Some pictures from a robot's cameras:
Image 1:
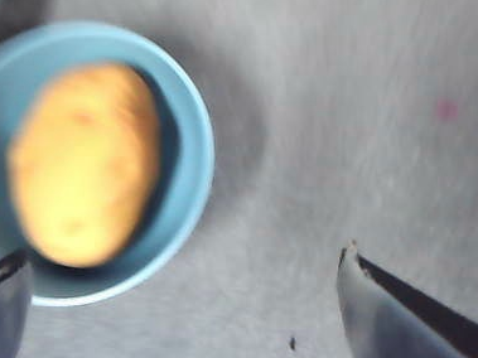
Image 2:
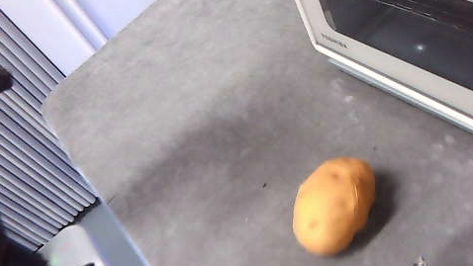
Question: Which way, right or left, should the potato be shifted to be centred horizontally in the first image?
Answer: right

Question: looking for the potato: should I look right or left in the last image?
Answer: right

